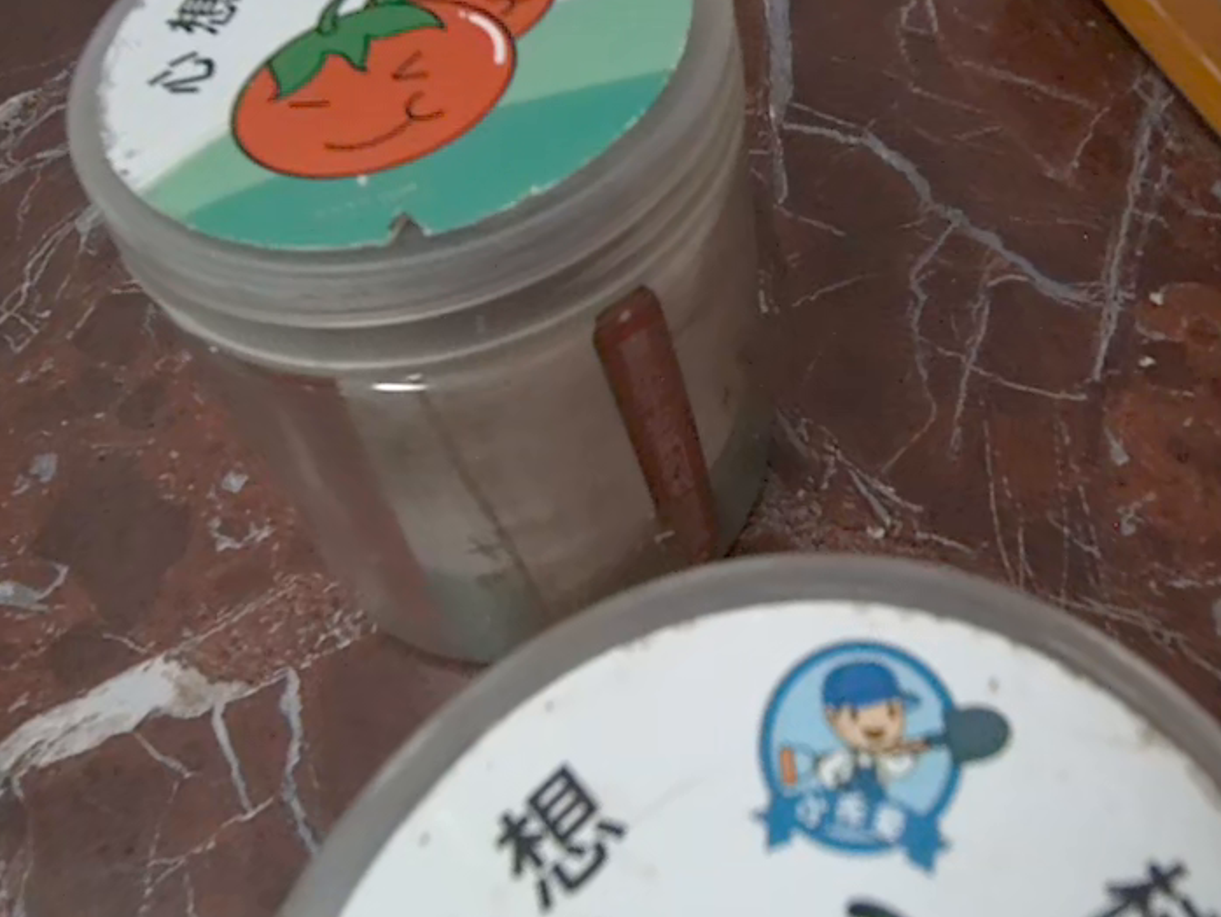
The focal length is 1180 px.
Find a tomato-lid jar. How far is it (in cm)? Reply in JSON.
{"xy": [411, 97], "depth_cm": 14.3}
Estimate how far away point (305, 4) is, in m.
0.156
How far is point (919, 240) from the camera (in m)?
0.243
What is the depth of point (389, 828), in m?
0.082
